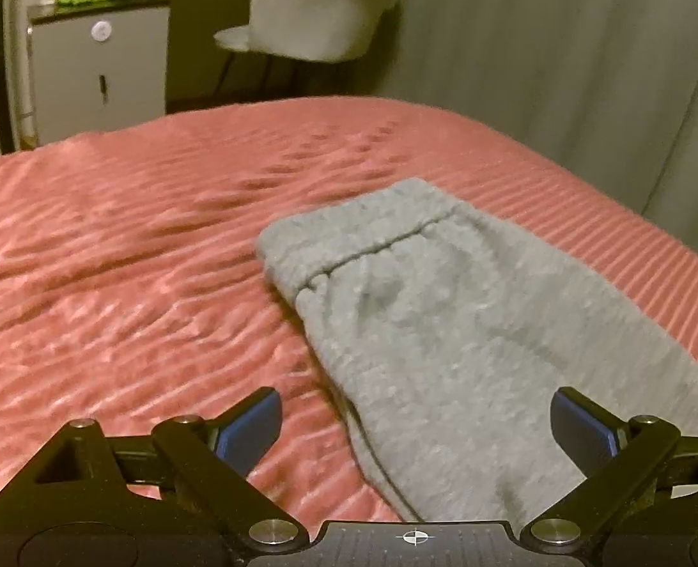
**quick q: the pink-red ribbed plush bedspread at [125, 271] farther from cam than the small white cabinet at [100, 60]?**
No

**In this photo, does the grey pleated curtain at [604, 15] lie less than 2000 mm from the point the shot was taken from?**
Yes

**What distance is the white upholstered chair at [317, 15] from the camera at?**
Close to 1213 mm.

**What depth would a depth sensor at the camera report for the gathered elastic waistband at [362, 245]?**
About 279 mm.

**Where along the depth axis is the surface at [230, 522], counting from the camera?**
I'd estimate 66 mm.

**Judging by depth only, is the surface at [195, 54] nearer to the viewer than the surface at [604, 481]?**
No

**Camera distance of the surface at [368, 249]?**
It's roughly 278 mm from the lens.

**camera to the surface at [43, 217] distance pls**
About 316 mm.

